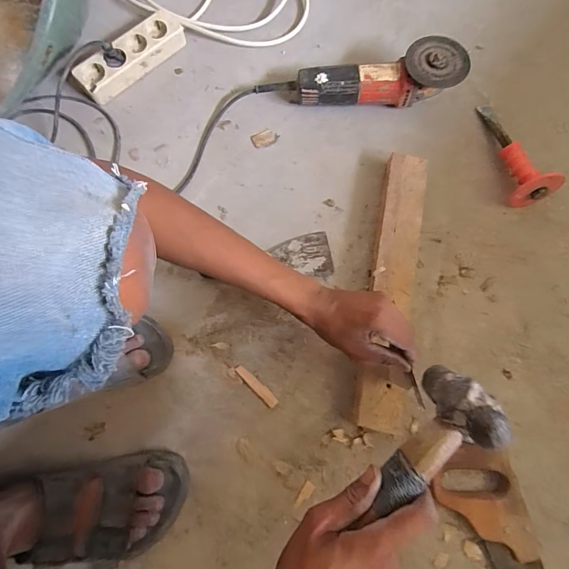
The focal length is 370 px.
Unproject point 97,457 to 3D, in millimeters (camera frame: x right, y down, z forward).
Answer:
(-244, 224, 514)

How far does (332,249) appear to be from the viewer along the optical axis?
57.4 centimetres

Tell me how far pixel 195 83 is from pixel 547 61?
0.650 meters

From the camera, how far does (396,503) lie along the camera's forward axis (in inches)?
11.32

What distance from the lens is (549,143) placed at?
605 mm

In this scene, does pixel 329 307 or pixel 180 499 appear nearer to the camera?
pixel 329 307

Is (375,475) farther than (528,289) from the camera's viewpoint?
No

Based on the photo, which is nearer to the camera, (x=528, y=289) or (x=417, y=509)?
(x=417, y=509)

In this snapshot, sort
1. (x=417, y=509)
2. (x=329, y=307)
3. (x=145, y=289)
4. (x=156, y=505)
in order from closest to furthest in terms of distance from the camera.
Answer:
(x=145, y=289) → (x=417, y=509) → (x=329, y=307) → (x=156, y=505)

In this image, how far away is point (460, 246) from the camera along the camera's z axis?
56.9 cm

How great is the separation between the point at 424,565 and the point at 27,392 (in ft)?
1.713

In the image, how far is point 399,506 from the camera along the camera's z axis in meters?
0.285

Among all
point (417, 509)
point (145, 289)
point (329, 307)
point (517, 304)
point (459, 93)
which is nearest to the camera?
point (145, 289)

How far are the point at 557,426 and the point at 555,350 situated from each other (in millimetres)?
105

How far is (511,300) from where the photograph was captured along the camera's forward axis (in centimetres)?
54.9

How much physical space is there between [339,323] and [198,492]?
1.002 ft

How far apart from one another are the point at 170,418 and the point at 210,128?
464mm

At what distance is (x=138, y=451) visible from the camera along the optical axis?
0.516 metres

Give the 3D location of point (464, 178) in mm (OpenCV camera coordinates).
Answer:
(304, -181, 594)

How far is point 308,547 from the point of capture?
0.279 meters

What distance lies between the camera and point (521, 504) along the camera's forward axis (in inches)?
18.52

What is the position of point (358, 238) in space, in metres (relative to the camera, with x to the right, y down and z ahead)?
(0.120, -0.076, 0.576)

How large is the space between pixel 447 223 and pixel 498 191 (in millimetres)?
109
